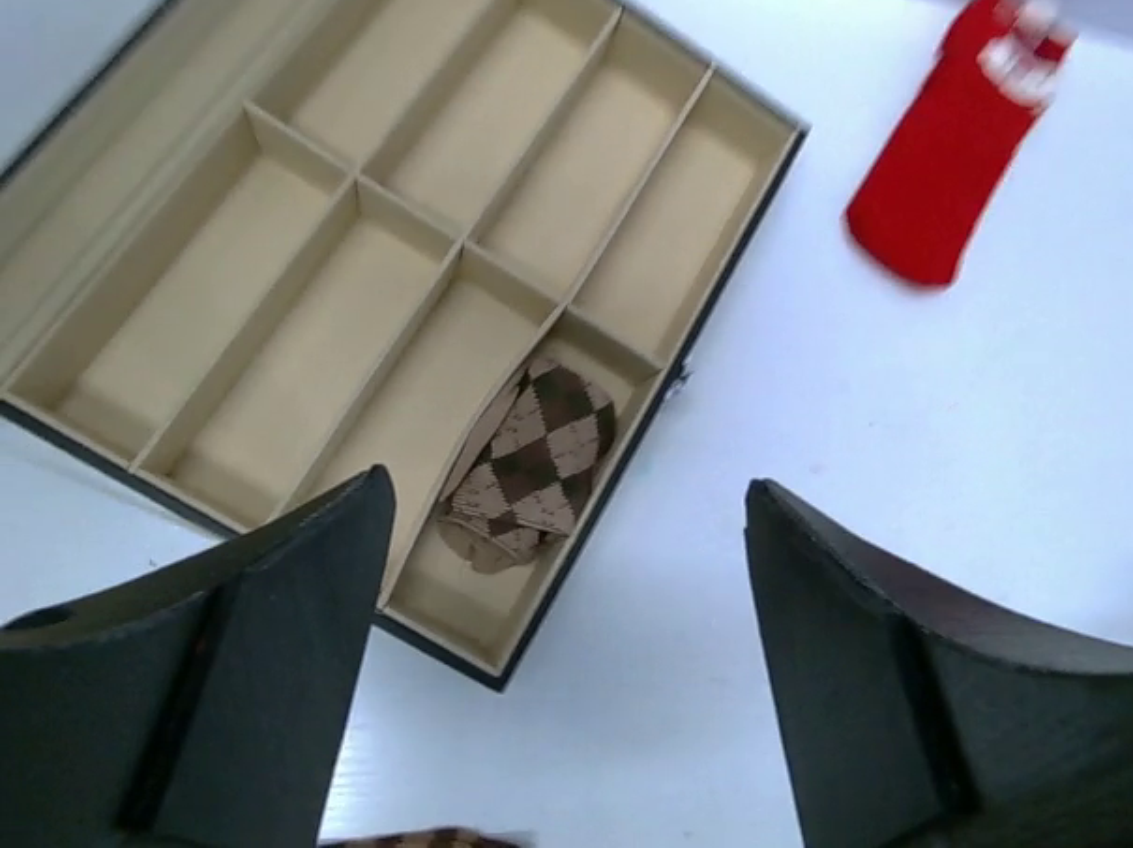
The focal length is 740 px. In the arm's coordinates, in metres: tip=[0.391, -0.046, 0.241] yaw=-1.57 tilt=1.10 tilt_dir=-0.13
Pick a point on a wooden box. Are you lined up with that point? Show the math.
Wooden box: at (360, 178)
Where the gripper would land if lowered vertically: (475, 521)
Gap right in the picture ≈ -0.062 m
Gap up in the picture ≈ 0.157 m
Picture right, in the arm's axes = (cos(yaw), sin(yaw)) = (cos(-1.57), sin(-1.57)) = (0.001, -1.000)
Picture up, in the arm's axes = (-sin(yaw), cos(yaw)) = (1.000, 0.001)
Move = gap right · picture right + gap up · picture up = -0.062 · (0.001, -1.000) + 0.157 · (1.000, 0.001) = (0.157, 0.062) m
Goal = tip + move = (0.391, -0.046) + (0.157, 0.062) = (0.548, 0.016) m
Distance to move = √(0.157² + 0.062²) = 0.169 m
Lined up (within 0.02 m)? 0.169 ≥ 0.02, so no
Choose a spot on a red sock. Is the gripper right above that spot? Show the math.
Red sock: at (918, 206)
Where the gripper would land if lowered vertically: (475, 521)
Gap right in the picture ≈ 0.277 m
Gap up in the picture ≈ 0.209 m
Picture right, in the arm's axes = (cos(yaw), sin(yaw)) = (cos(-1.57), sin(-1.57)) = (0.001, -1.000)
Picture up, in the arm's axes = (-sin(yaw), cos(yaw)) = (1.000, 0.001)
Move = gap right · picture right + gap up · picture up = 0.277 · (0.001, -1.000) + 0.209 · (1.000, 0.001) = (0.209, -0.277) m
Goal = tip + move = (0.391, -0.046) + (0.209, -0.277) = (0.600, -0.323) m
Distance to move = √(0.209² + (-0.277)²) = 0.347 m
Lined up (within 0.02 m)? 0.347 ≥ 0.02, so no
